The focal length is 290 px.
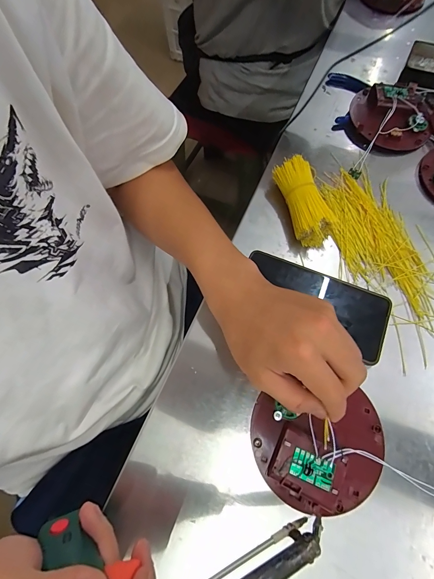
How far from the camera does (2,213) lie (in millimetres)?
175

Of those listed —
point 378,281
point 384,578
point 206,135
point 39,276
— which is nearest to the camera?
point 39,276

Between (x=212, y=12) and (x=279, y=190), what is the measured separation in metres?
0.450

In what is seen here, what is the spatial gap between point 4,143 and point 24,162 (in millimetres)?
14

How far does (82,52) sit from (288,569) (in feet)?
1.200

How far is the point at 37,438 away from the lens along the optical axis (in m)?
0.294

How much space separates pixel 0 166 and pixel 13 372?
0.155 m

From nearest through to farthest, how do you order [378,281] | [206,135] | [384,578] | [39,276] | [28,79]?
[28,79]
[39,276]
[384,578]
[378,281]
[206,135]

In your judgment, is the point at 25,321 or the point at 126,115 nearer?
the point at 25,321

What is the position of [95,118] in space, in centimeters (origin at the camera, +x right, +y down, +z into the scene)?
(-9.9, -14.1, 24.3)

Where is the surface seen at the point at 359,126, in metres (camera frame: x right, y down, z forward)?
(0.206, -0.235, 0.397)

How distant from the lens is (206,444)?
699mm

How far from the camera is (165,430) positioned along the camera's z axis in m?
0.724

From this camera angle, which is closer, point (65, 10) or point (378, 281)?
point (65, 10)

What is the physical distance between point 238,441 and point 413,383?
50.2 cm

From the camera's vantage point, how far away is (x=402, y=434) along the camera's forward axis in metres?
0.275

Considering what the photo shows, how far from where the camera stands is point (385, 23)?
527 millimetres

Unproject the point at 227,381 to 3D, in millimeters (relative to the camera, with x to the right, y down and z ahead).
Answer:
(29, 230, 743)

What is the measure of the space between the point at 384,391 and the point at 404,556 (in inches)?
5.15

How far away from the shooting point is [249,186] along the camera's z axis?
1366 millimetres

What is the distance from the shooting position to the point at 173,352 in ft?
1.359

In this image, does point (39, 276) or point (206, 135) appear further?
point (206, 135)

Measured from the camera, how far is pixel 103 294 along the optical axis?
286mm
